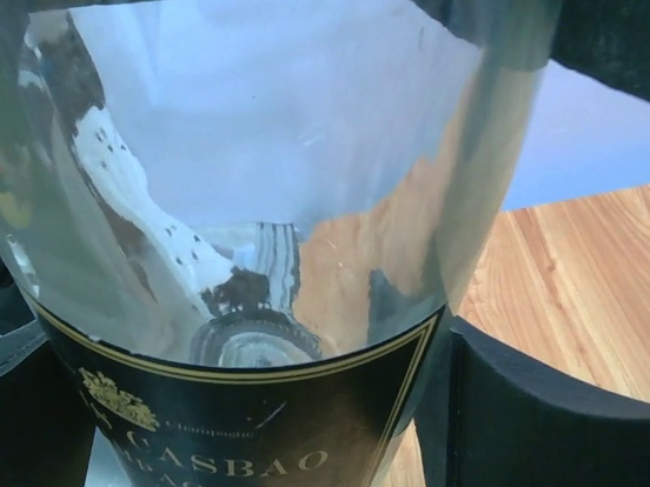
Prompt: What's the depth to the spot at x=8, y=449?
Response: 82 mm.

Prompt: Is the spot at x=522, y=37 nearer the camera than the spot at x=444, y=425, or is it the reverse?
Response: The spot at x=522, y=37 is nearer the lens.

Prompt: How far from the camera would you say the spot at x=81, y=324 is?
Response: It's roughly 73 mm from the lens.

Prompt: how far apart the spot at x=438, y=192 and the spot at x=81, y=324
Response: Around 55 mm.

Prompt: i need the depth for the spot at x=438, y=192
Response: It's about 71 mm away.

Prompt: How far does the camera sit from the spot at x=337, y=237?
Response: 69 mm from the camera.

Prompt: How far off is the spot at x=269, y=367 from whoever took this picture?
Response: Roughly 75 mm.

